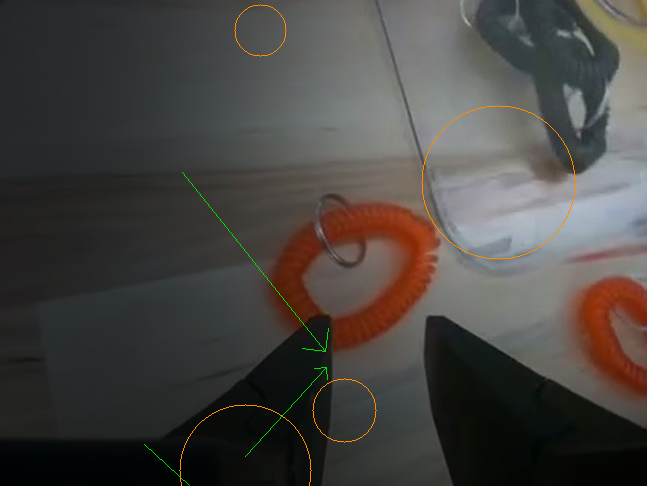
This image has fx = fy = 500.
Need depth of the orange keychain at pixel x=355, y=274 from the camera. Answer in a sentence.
The camera is 16.6 cm from the orange keychain at pixel x=355, y=274.
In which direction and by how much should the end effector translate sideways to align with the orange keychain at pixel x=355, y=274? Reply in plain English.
0.4 cm to the left to line up with the orange keychain at pixel x=355, y=274.
